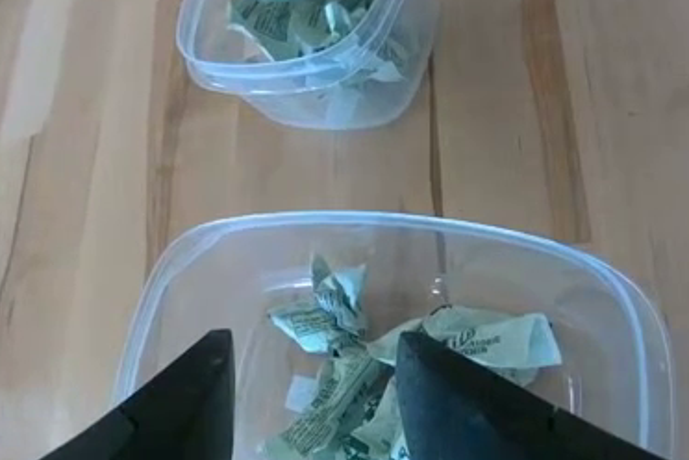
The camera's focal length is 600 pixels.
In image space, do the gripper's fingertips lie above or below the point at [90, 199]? Below
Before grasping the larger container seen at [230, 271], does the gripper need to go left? Yes
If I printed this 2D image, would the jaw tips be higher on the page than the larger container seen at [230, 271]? No
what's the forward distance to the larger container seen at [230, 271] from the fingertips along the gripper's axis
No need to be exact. 13 cm
